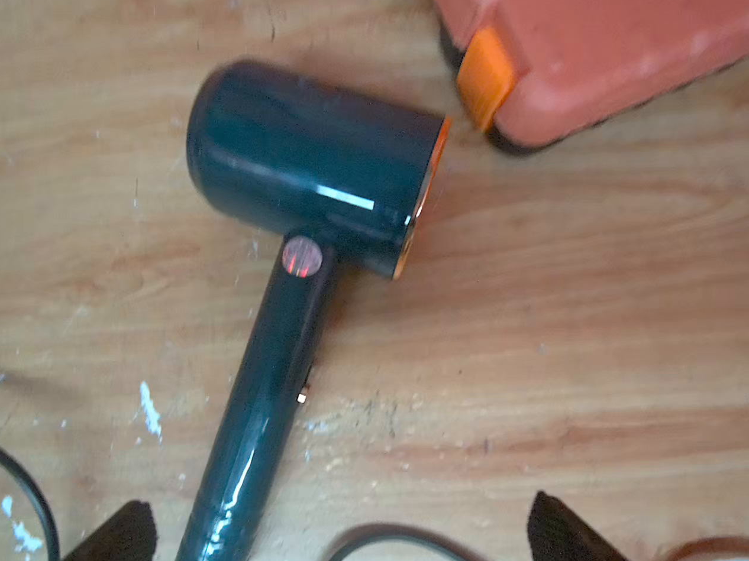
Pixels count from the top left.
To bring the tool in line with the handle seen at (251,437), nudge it left.
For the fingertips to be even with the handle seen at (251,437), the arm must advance 7.0 cm.
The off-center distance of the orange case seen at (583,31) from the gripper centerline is 11.0 cm to the right.
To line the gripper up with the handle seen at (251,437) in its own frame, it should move 4.3 cm to the left and 4.6 cm down.
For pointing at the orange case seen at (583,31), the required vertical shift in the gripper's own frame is up.
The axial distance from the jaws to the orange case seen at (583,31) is 15.5 cm.
